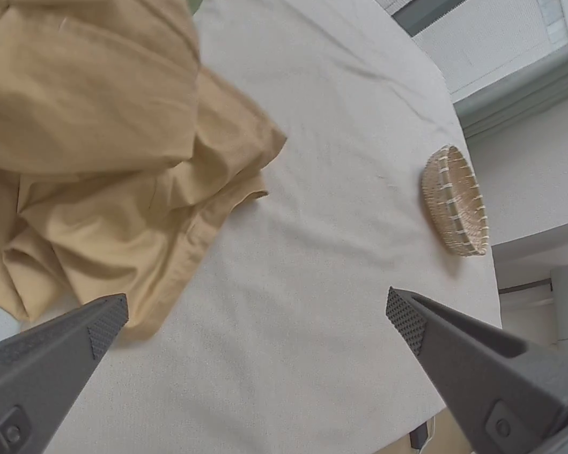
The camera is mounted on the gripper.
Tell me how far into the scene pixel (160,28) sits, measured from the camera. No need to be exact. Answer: 109 mm.
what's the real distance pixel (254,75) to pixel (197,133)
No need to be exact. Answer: 202 mm.
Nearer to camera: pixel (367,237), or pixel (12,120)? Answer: Pixel (12,120).
